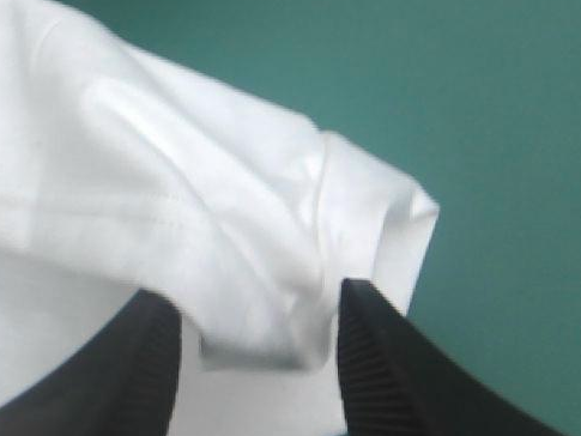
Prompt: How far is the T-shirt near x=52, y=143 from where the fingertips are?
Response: 91 millimetres

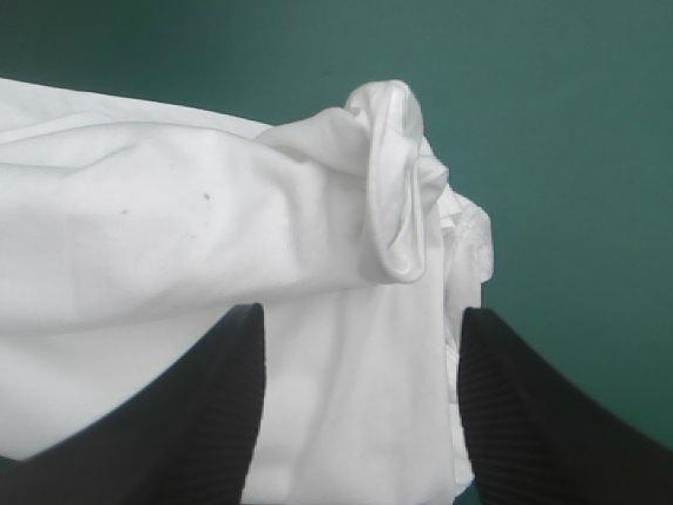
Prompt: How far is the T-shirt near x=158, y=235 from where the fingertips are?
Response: 90 millimetres

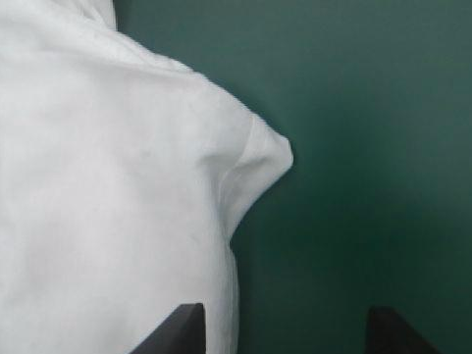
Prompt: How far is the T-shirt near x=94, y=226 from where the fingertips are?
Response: 90 millimetres

